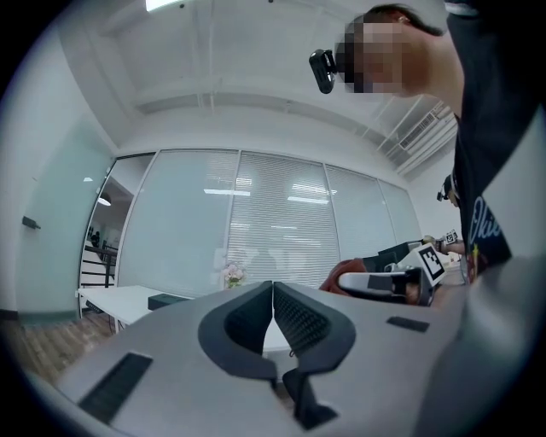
Pixel (253, 261) — depth?
A. 1024 millimeters B. 1746 millimeters
Answer:
A
Could you work out the distance between pixel (253, 261) and pixel (217, 191)?
A. 733 millimeters B. 1204 millimeters
Answer:
A
Report the depth value at pixel (205, 141).
A. 2590 millimeters B. 696 millimeters C. 4997 millimeters D. 1343 millimeters
Answer:
D
What is the direct line distance between pixel (257, 202) and pixel (205, 141)?
A. 4860 millimeters B. 2935 millimeters C. 1070 millimeters D. 1772 millimeters
Answer:
C
From the camera, how far is pixel (298, 141)?
A. 1593 millimeters B. 891 millimeters C. 2848 millimeters
Answer:
A
I want to know how far pixel (203, 145) is from pixel (298, 141).
A. 341 millimeters B. 1224 millimeters C. 646 millimeters
Answer:
B
Could you estimate how far pixel (217, 191) is from the camera?
A. 443 millimeters B. 1169 millimeters C. 719 millimeters
Answer:
B
